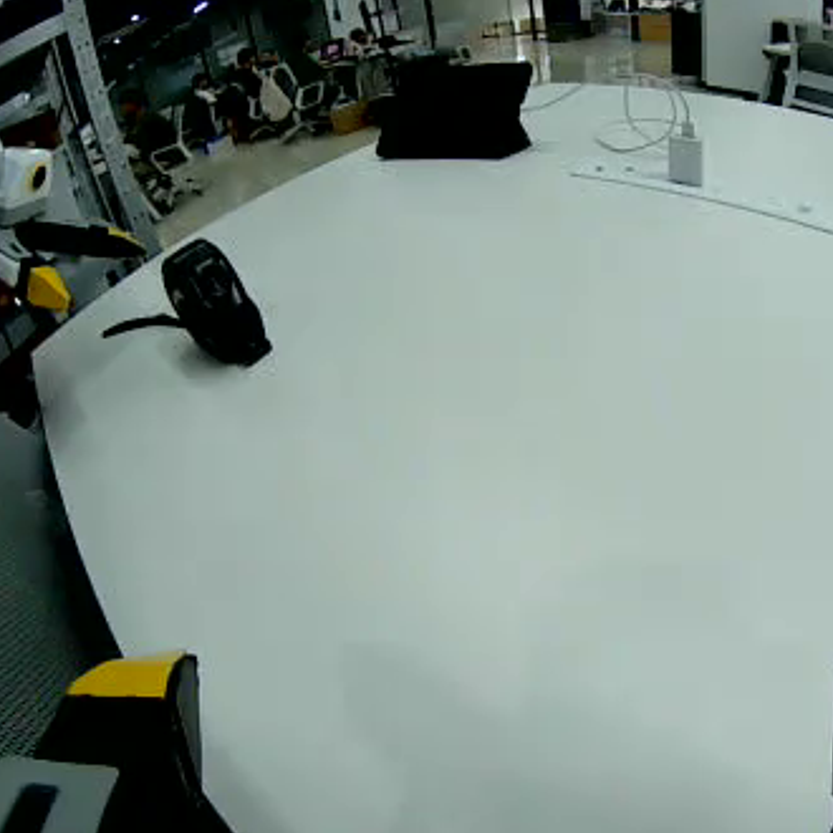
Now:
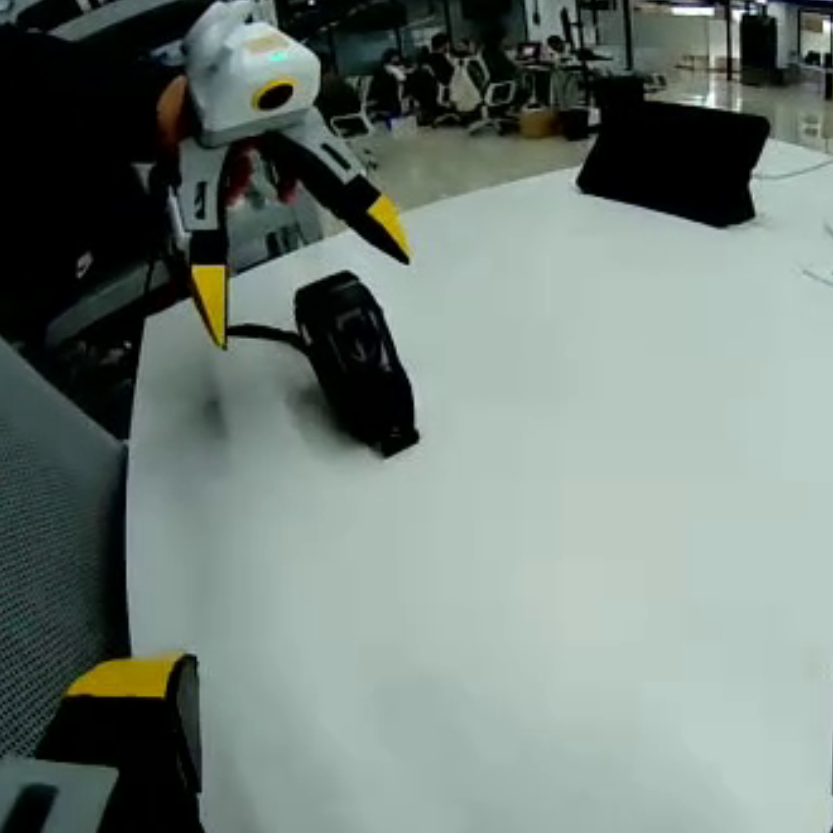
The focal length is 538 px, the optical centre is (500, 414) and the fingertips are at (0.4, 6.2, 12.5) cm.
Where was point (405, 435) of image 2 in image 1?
[260, 345]
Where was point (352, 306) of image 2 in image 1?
[206, 258]
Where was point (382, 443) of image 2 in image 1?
[245, 356]
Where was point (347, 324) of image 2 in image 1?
[204, 269]
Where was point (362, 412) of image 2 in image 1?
[227, 336]
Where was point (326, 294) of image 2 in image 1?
[185, 255]
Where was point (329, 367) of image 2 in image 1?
[195, 306]
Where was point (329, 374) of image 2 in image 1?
[196, 316]
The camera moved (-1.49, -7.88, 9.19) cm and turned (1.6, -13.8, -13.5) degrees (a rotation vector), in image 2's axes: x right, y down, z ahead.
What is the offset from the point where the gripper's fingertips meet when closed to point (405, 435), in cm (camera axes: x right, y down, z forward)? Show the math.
Same point in image 1: (260, 345)
Lens distortion: too large to triangulate
Depth by eye: about 30.5 cm
Right of the camera = (x - centre x) * depth / focal length = (405 - 500) * 30.5 / 538 = -5.4 cm
Down from the camera = (y - centre y) * depth / focal length = (435 - 414) * 30.5 / 538 = 1.2 cm
Offset = (right, down, depth) - fingertips = (-5.4, 1.2, 30.5) - (0.4, 6.2, 12.5) = (-5.8, -5.0, 18.0) cm
Between the fingers? no
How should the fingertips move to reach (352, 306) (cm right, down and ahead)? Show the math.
Same point in image 1: (206, 258)
Lens distortion: too large to triangulate
Depth by eye: about 28.4 cm
Right of the camera: about -8.2 cm
Down from the camera: about -5.9 cm
Offset = (right, down, depth) - fingertips = (-8.2, -5.9, 28.4) - (0.4, 6.2, 12.5) = (-8.6, -12.1, 15.9) cm
Between the fingers? no
